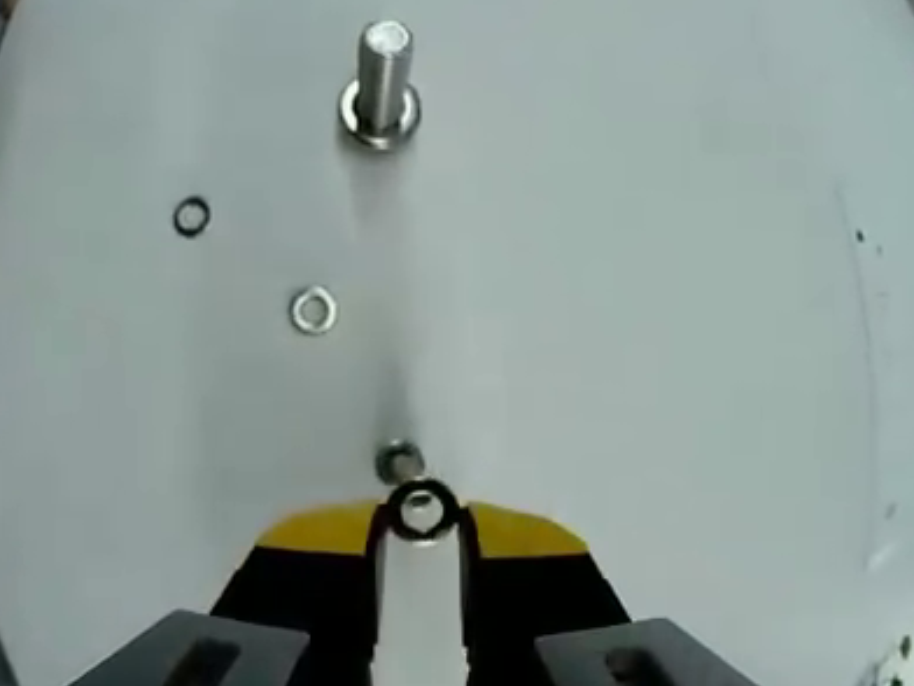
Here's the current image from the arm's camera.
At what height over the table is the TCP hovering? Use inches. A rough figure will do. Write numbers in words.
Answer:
three inches
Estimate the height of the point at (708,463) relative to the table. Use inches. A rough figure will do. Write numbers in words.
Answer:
zero inches
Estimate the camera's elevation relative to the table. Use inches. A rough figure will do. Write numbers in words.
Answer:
eight inches
